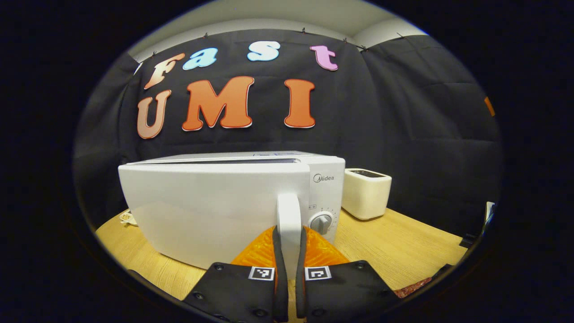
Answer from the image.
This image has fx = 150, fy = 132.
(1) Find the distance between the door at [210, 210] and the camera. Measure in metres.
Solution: 0.141 m
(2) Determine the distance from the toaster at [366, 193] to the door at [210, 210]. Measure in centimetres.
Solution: 39.5 cm
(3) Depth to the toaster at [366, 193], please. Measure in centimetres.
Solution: 37.0 cm
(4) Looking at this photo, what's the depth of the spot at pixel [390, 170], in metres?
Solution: 0.747 m
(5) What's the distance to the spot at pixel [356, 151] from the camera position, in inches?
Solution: 28.7 in
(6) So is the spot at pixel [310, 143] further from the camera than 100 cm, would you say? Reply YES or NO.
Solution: NO
